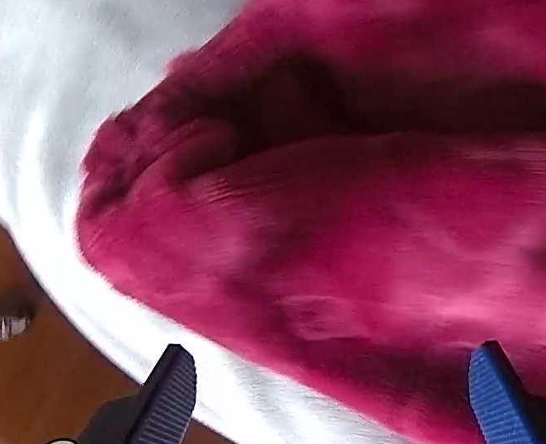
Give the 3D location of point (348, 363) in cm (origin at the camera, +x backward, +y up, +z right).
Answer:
(-15.9, -4.6, 2.4)

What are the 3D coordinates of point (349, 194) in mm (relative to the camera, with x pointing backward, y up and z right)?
(-131, 7, 20)

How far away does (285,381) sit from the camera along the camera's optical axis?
201 millimetres

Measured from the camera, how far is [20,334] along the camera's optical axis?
901 mm

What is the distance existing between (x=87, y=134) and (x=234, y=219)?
11.8 cm

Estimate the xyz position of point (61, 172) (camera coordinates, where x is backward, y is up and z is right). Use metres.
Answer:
(-0.230, 0.023, -0.102)

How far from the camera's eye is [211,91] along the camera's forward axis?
164 millimetres

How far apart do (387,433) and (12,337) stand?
924mm

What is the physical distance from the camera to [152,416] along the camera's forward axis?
0.294 ft

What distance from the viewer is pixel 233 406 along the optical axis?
0.213 m

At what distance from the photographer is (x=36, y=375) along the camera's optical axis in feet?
2.890

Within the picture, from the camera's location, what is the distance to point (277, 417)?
0.206m

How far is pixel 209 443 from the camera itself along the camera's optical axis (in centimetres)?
83.1

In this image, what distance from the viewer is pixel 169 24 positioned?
206 millimetres
